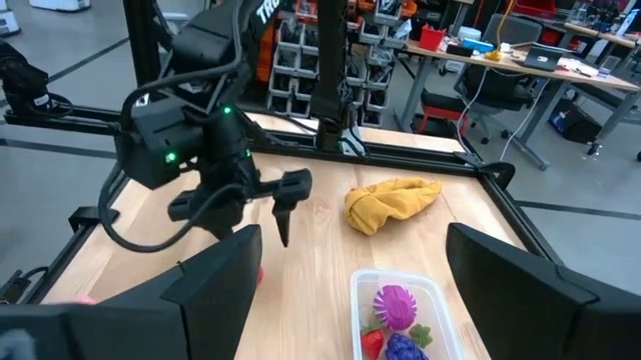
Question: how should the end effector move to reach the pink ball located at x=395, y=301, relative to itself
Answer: right by 81mm, down by 225mm, forward by 229mm

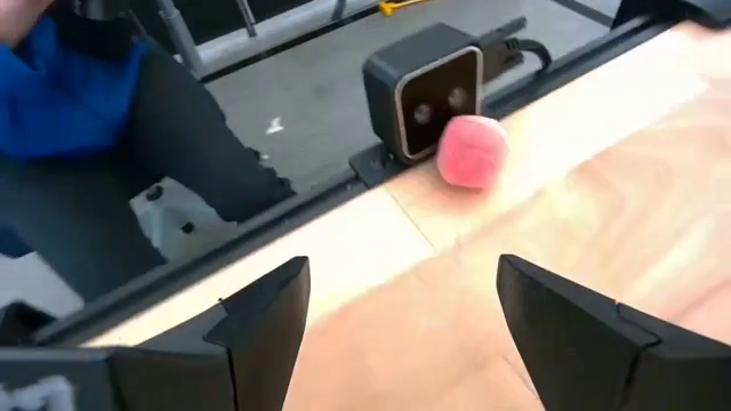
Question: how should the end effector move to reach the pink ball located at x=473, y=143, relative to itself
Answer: right by 34mm, up by 27mm, forward by 58mm

